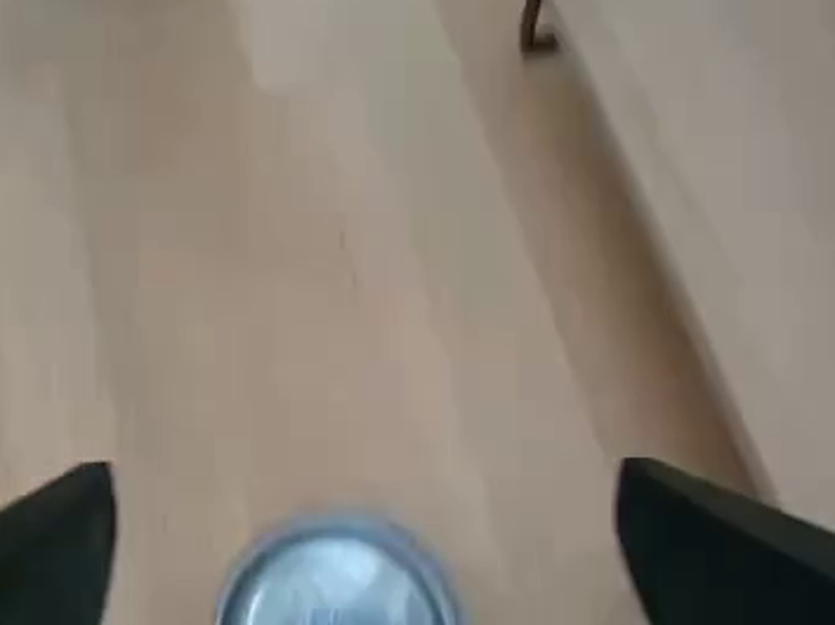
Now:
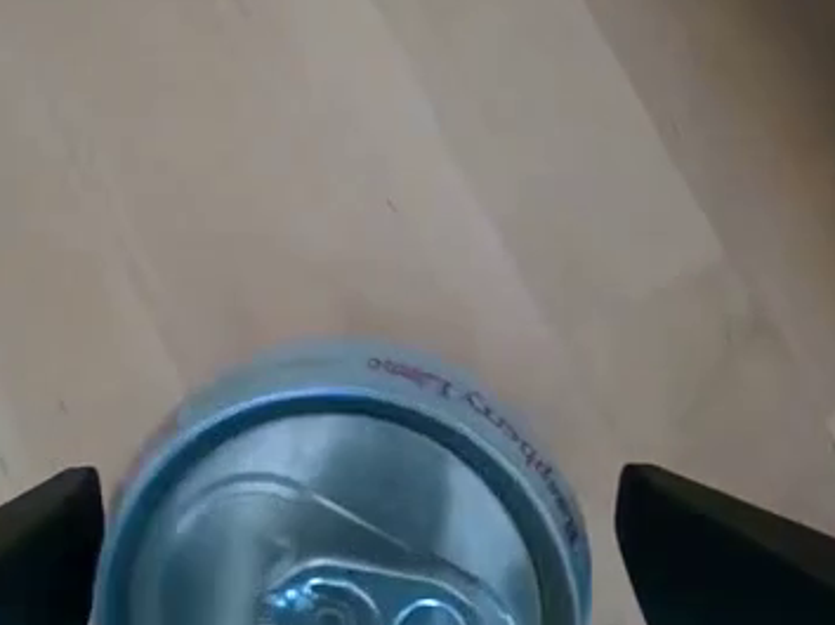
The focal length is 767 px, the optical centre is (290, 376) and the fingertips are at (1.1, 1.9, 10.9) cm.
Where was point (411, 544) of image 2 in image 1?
[378, 614]
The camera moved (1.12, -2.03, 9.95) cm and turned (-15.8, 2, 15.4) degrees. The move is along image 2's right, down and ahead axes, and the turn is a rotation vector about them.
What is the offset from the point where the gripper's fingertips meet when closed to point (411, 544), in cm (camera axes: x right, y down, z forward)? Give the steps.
Same point in image 1: (378, 614)
Lens distortion: small
With the camera's turn undone = (378, 614) rotated by (15.8, -2, -15.4) degrees = (378, 371)
Parallax in y = 371 - 544 = -173 px
Pixels from centre = 371 - 376 = -5 px
Depth = (focal length * move down - pixels from centre * move ahead) / parallax = (767 * (-2.03) - (-5) * 9.95) / (-173) = (-1557.01 - (-49.75)) / (-173) = -1507.26 / (-173) = 8.7 cm
Right of the camera = (x - centre x) * depth / focal length = (411 - 290) * 8.7 / 767 = 1.4 cm
Down from the camera = (y - centre y) * depth / focal length = (544 - 376) * 8.7 / 767 = 1.9 cm
From the fingertips = (right, down, depth) - fingertips = (1.4, 1.9, 8.7) - (1.1, 1.9, 10.9) = (0.3, 0.0, -2.2) cm
Between the fingers? yes
